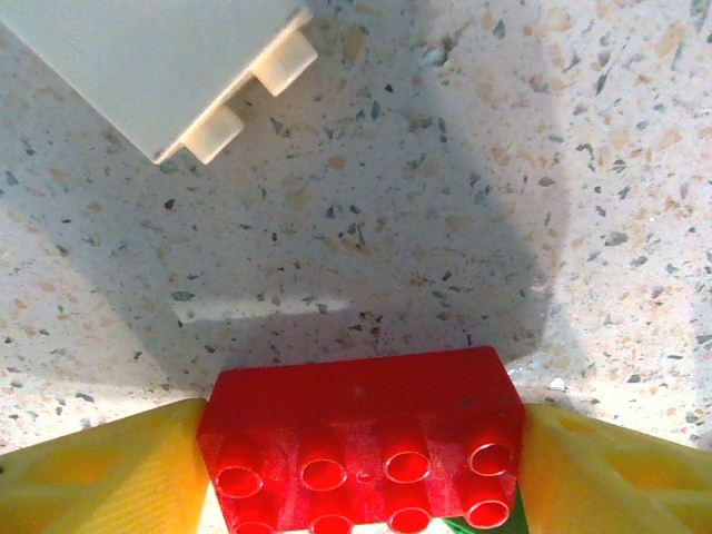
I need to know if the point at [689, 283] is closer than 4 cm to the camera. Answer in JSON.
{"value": false}
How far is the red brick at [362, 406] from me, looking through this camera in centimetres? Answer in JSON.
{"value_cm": 8.6}
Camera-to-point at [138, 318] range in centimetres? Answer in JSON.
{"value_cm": 9.3}
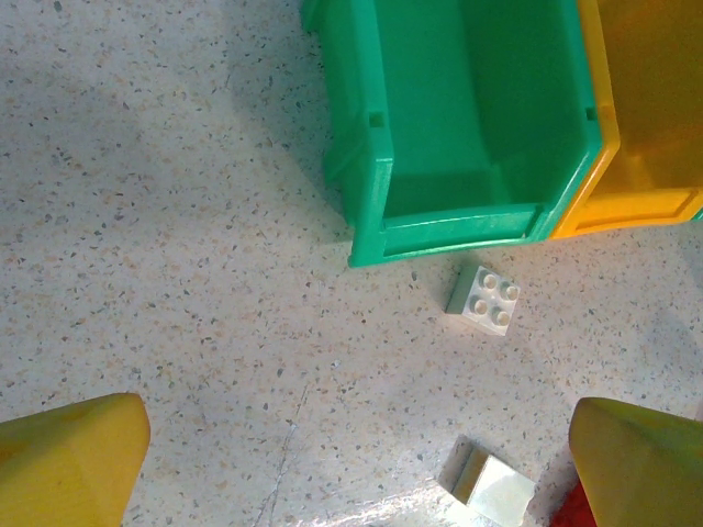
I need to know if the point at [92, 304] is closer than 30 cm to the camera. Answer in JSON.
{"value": true}
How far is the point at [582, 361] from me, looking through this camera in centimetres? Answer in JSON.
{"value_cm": 28.8}
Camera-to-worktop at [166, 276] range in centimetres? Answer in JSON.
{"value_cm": 21.6}
